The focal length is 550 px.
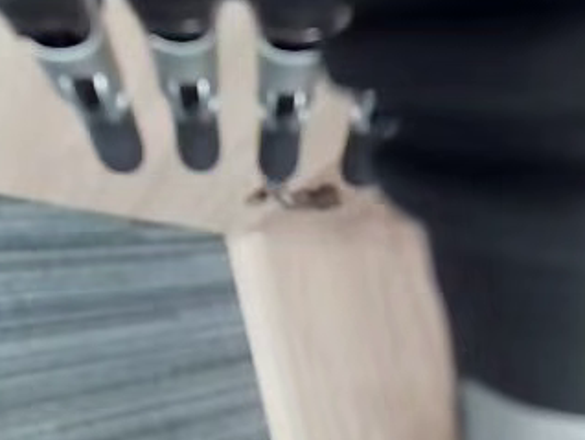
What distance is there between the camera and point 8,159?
474mm

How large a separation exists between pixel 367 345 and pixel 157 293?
266 millimetres

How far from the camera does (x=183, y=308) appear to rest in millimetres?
652

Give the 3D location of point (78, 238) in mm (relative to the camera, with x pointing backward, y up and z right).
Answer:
(-617, -20, -237)

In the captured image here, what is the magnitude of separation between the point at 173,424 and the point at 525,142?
618mm

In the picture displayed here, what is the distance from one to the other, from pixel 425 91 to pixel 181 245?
0.650 meters

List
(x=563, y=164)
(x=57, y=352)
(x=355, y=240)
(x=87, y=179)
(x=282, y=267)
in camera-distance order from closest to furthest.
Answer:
1. (x=563, y=164)
2. (x=87, y=179)
3. (x=57, y=352)
4. (x=282, y=267)
5. (x=355, y=240)

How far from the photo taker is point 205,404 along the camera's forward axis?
24.57 inches

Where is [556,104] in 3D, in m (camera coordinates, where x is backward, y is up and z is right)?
(-0.041, 0.008, 0.019)

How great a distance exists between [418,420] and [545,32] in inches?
28.32

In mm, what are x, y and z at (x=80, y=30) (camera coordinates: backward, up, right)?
(-99, 32, -36)

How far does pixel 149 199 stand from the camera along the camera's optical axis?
0.564 m

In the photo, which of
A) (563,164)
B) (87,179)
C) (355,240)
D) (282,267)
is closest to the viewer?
(563,164)

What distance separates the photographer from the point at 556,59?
40 millimetres

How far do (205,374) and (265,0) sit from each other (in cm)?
61.6

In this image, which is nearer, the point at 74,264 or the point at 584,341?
the point at 584,341

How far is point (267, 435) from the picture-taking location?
64.9 centimetres

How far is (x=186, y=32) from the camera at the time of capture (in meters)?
0.115

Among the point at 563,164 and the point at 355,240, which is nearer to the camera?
the point at 563,164

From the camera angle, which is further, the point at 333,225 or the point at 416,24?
the point at 333,225

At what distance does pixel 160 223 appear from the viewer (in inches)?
26.61

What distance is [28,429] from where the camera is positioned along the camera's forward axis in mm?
524
